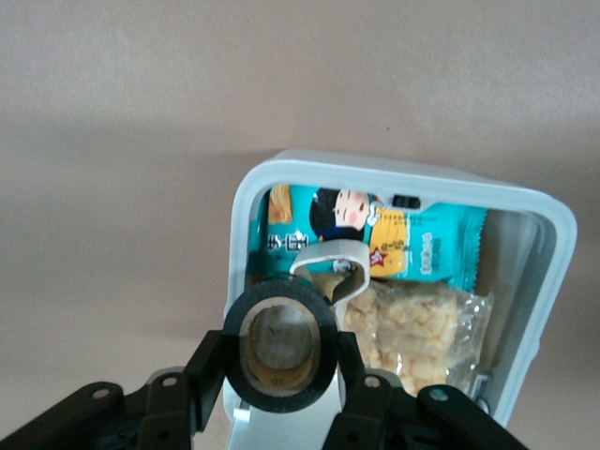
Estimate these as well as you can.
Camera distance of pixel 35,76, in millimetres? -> 258 millimetres.
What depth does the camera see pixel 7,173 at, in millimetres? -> 281 millimetres.
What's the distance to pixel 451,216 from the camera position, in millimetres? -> 164 millimetres.
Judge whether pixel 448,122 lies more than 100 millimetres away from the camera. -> Yes.
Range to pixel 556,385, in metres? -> 0.313 metres.
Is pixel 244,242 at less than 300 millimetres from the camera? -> Yes.
